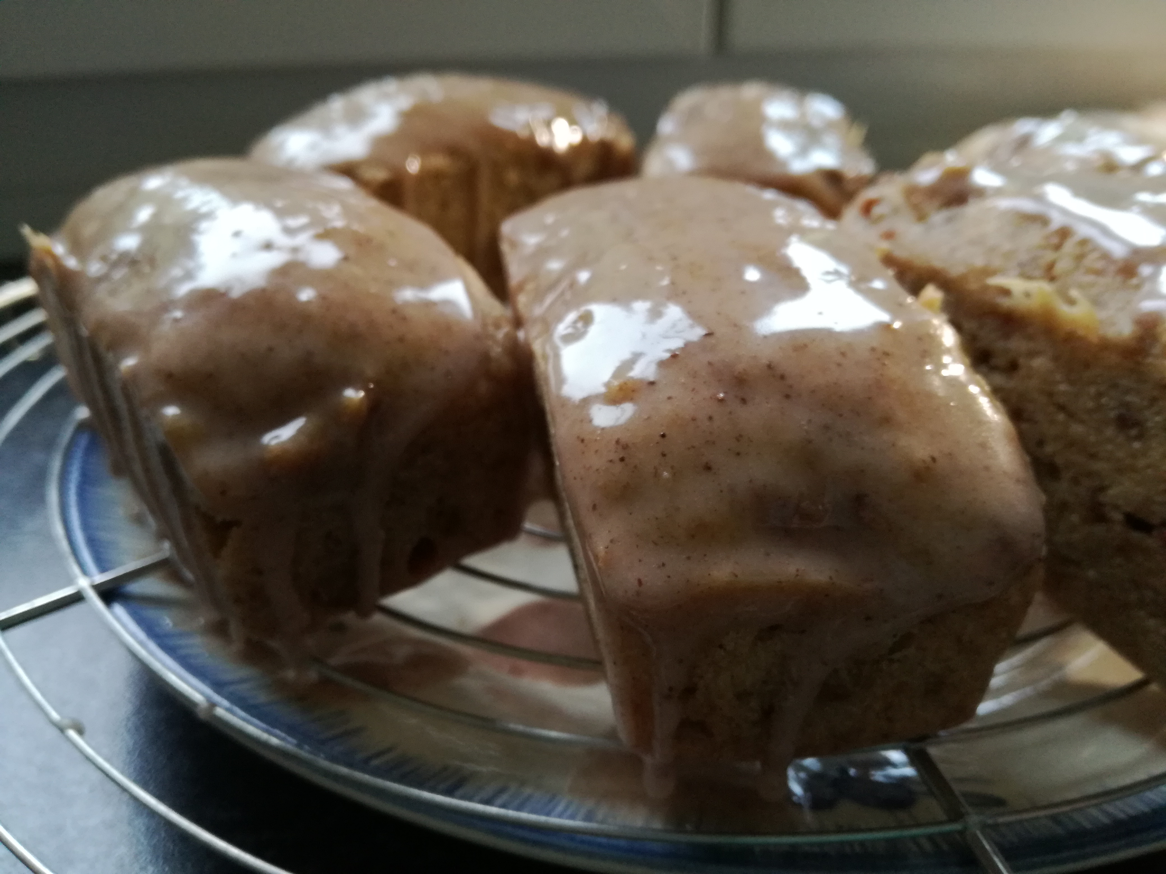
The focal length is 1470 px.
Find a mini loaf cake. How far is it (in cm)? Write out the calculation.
Pixel: (768, 476)
Opposite edges: (615, 186), (904, 737)
Size in pixels = sqrt((904 - 615)**2 + (737 - 186)**2) = 622 px
Real size ~ 7.8 cm
Distance = focal length * real size / size in pixels = 1470 * 7.8 / 622 = 18.4 cm
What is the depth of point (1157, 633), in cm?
20.5
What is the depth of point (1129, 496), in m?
0.201
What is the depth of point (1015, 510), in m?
0.179
